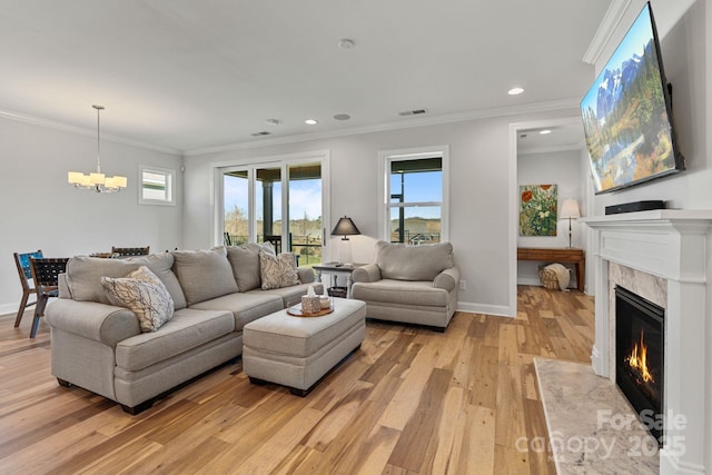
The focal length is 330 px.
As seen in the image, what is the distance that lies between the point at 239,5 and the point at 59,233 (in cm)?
458

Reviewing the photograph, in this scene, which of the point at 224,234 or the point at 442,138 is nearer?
the point at 442,138

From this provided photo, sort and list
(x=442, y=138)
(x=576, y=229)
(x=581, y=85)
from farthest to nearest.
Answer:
(x=576, y=229)
(x=442, y=138)
(x=581, y=85)

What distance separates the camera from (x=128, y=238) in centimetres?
564

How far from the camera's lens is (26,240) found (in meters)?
4.46

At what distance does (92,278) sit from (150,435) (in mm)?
1228

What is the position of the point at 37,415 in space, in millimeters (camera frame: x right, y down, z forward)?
(-1946, 1087, 2021)

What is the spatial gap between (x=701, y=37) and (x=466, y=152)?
3032 millimetres

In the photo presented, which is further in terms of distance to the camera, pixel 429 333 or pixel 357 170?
pixel 357 170

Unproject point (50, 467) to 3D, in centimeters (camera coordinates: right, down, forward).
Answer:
(-146, 110, 158)

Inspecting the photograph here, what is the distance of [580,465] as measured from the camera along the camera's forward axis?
155 centimetres

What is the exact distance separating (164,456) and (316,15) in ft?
9.36

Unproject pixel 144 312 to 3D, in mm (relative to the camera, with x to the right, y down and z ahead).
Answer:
(-1399, 492, 2186)

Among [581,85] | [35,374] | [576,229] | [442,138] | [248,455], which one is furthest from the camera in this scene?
[576,229]

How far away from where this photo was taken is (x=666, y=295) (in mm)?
1600

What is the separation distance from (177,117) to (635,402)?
550cm

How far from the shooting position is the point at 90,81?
3.38 metres

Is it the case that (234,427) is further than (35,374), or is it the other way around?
(35,374)

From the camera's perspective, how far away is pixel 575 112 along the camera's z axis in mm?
3906

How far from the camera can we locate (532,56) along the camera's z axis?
2.94 m

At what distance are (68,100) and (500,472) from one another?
5.41m

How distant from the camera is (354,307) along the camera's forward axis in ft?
9.55

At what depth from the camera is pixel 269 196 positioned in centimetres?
596
